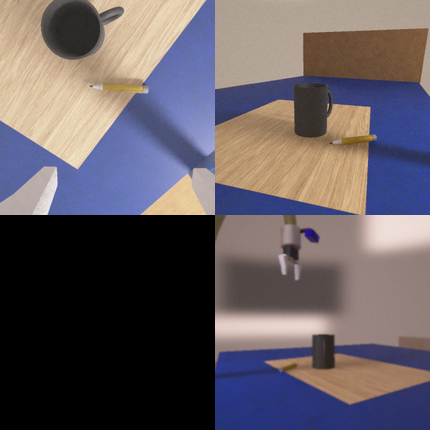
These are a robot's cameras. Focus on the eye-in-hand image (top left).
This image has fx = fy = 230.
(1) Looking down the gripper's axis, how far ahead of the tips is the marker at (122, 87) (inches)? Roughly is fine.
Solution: About 12 in, forward only.
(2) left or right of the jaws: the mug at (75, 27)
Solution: Hmm, left.
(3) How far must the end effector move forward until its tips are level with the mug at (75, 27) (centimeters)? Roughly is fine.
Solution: 31 cm in the pointing direction.
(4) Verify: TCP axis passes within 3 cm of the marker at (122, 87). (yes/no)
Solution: Yes.
